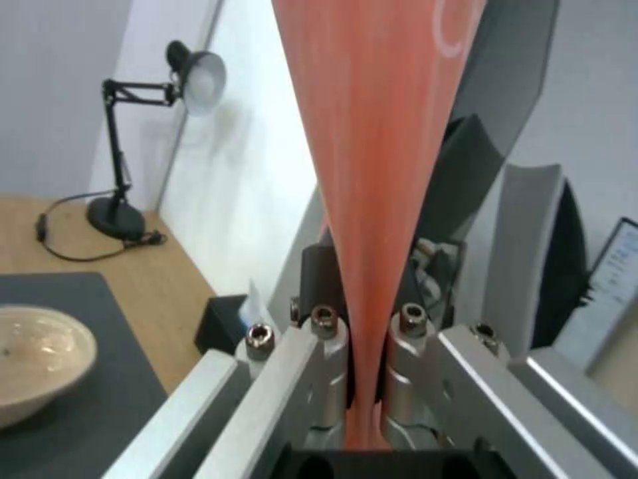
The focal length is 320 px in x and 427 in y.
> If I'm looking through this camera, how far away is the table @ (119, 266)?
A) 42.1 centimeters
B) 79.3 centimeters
B
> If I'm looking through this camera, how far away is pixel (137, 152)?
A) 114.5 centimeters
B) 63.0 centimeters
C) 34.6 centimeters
A
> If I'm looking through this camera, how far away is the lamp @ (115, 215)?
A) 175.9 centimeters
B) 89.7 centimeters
B
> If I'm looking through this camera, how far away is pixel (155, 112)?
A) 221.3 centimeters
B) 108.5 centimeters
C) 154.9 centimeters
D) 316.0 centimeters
B
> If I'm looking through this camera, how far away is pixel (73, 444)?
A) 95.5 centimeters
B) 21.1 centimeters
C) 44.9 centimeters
C
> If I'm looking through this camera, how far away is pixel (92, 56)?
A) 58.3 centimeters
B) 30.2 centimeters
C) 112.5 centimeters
C
